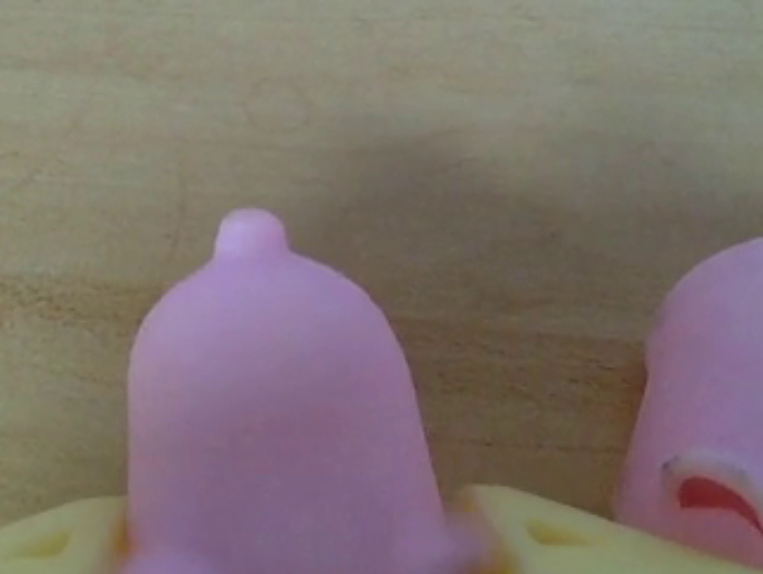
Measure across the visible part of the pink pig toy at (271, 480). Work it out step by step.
Real span: about 2.7 cm
Edge pixels: (129, 463), (442, 501)
Apparent span = sqrt((442 - 129)^2 + (501 - 463)^2) = 315 px
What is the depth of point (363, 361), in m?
0.080
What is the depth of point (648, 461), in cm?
8.9
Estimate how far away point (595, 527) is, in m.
0.077
